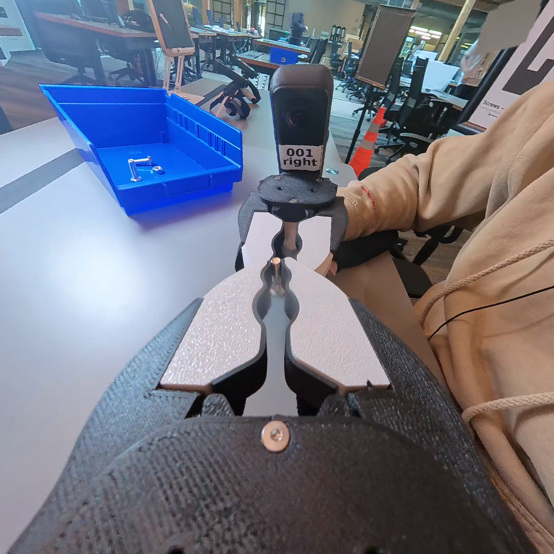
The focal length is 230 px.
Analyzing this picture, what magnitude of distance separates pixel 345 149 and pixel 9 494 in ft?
11.88

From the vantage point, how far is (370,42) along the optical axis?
1.35 m

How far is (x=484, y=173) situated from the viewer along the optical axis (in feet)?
0.94

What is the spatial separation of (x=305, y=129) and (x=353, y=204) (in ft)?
0.54

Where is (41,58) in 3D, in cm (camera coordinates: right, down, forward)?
(-393.9, -365.5, 388.1)

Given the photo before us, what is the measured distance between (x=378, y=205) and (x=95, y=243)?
1.291ft

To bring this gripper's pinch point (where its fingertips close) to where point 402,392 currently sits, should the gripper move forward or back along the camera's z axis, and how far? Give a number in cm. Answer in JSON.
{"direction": "back", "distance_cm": 8.2}

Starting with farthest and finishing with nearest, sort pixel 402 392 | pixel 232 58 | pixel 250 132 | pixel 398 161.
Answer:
1. pixel 232 58
2. pixel 250 132
3. pixel 398 161
4. pixel 402 392

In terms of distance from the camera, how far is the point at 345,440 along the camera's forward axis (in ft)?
0.16

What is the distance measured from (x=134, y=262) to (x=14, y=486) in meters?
0.21

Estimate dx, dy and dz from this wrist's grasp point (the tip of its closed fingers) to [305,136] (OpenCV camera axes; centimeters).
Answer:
(2.4, -10.8, 4.8)

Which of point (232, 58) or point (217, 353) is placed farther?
point (232, 58)

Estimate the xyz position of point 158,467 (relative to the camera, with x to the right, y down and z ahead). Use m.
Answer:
(-0.023, 0.037, 0.045)

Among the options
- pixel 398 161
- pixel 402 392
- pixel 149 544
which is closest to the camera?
pixel 149 544

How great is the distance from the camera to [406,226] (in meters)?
0.39

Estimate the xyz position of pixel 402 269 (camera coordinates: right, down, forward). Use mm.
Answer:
(261, -15, 482)

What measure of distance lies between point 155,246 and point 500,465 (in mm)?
415

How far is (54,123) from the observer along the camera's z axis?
540mm

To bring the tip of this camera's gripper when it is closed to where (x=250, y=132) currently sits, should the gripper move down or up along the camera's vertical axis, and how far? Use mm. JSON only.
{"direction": "up", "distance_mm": 504}

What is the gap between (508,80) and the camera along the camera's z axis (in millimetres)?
493

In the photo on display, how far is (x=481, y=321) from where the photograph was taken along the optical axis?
0.23 metres

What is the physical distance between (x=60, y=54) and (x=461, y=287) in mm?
4236

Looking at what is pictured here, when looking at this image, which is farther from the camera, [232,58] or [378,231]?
[232,58]

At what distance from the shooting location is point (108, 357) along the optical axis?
0.21 m

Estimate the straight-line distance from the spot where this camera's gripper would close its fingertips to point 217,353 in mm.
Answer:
81

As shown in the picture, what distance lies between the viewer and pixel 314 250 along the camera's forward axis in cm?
17.3

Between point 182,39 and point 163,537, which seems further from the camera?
point 182,39
